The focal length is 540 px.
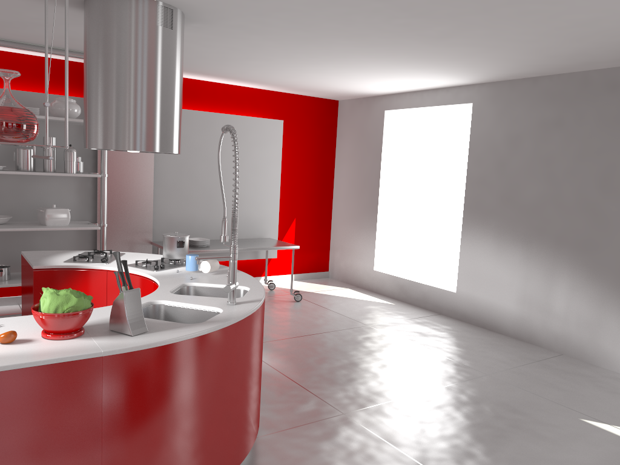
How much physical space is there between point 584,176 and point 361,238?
3.18 metres

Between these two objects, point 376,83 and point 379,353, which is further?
point 376,83

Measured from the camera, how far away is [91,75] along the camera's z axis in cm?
344

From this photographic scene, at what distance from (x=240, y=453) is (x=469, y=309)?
12.6ft

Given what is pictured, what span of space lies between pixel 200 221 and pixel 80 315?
4.39 m

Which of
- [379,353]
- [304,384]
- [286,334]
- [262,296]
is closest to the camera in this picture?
[262,296]

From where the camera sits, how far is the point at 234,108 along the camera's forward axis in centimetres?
684

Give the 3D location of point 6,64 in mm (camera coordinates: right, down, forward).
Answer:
(-3044, -1685, 5383)

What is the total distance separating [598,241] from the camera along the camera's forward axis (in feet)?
15.5

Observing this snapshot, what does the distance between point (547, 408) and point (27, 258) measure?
3776mm

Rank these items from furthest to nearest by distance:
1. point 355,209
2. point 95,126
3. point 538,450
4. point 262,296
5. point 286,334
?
point 355,209 > point 286,334 > point 95,126 > point 538,450 > point 262,296

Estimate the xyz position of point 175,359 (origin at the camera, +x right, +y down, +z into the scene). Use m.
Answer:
(-0.55, 0.52, 2.21)

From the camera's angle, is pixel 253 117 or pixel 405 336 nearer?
pixel 405 336

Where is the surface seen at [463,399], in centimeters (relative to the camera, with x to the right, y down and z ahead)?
(111, 121, 388)

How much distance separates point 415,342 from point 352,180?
119 inches

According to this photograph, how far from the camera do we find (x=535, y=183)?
17.1 ft

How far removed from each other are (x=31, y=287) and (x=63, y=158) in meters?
1.94

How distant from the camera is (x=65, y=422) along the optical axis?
196 centimetres

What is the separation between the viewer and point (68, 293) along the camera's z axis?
210 cm

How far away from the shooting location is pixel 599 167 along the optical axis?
4714 mm

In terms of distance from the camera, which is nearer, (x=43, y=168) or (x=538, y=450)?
(x=538, y=450)

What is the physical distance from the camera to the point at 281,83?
21.3 ft

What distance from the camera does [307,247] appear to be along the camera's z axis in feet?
25.5
